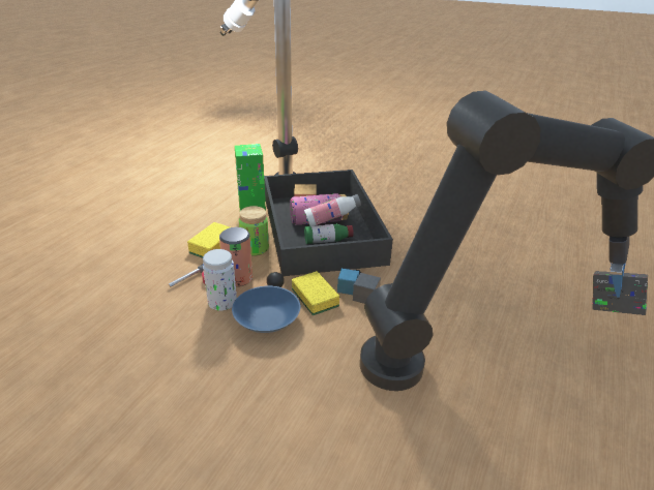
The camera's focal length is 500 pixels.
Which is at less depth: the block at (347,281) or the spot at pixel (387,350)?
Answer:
The spot at pixel (387,350)
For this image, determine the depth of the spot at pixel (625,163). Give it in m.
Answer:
0.81m
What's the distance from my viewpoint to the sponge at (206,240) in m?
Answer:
1.21m
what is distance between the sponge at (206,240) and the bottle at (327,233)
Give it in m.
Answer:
0.30m
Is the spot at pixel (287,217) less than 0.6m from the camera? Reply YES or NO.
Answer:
NO
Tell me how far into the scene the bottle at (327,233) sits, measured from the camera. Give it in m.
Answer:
1.25m
